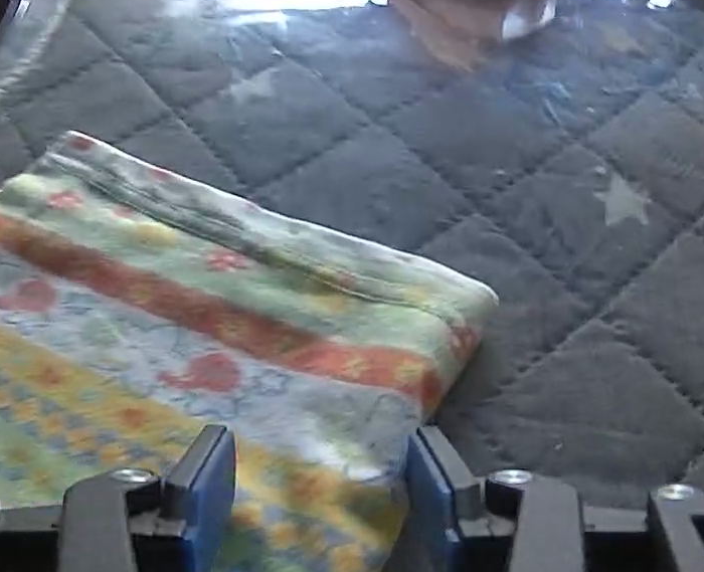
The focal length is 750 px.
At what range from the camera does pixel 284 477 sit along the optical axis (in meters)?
0.16

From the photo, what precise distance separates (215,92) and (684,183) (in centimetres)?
18.1

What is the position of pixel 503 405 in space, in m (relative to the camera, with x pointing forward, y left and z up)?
(0.198, -0.041, -0.032)

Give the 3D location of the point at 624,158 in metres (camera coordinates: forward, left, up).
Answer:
(0.260, -0.101, 0.046)

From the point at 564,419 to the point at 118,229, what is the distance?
0.479ft

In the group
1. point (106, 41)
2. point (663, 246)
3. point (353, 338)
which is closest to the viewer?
point (353, 338)

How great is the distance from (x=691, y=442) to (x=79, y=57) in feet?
0.91

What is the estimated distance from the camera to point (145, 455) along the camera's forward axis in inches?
6.49

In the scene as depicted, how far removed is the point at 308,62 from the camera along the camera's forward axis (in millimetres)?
292

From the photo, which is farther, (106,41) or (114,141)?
(106,41)

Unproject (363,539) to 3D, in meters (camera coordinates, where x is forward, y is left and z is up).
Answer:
(0.148, -0.003, -0.052)

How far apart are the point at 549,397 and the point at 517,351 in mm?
17

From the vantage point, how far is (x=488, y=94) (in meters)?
0.28

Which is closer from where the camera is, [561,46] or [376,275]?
[376,275]

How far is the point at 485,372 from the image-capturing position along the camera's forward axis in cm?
20.4

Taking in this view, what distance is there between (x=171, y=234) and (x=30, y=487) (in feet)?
0.31

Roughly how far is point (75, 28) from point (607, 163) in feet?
0.78

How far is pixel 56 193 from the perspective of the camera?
0.24 meters

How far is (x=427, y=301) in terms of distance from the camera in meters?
0.20

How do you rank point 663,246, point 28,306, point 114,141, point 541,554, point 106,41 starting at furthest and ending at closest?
point 106,41 > point 114,141 > point 663,246 > point 28,306 > point 541,554

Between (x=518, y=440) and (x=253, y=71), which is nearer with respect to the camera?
(x=518, y=440)

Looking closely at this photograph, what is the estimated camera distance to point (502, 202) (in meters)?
0.24

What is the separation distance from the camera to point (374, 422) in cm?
16.3
